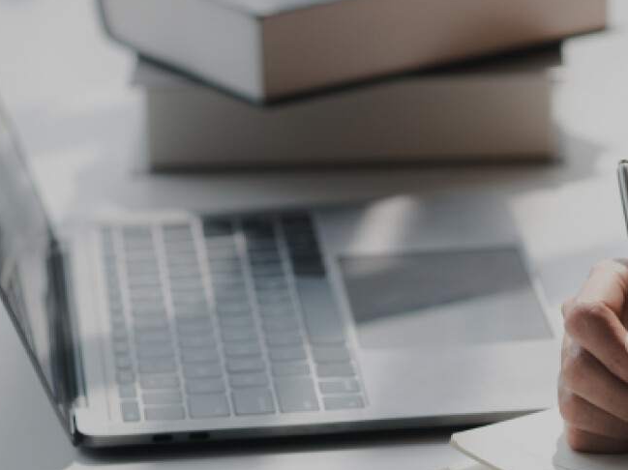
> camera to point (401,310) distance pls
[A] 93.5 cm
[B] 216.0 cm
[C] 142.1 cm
[A]
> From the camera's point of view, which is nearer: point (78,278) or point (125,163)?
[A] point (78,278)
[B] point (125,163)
[A]
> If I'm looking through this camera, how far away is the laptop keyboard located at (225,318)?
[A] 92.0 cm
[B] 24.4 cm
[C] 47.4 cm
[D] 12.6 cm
[A]
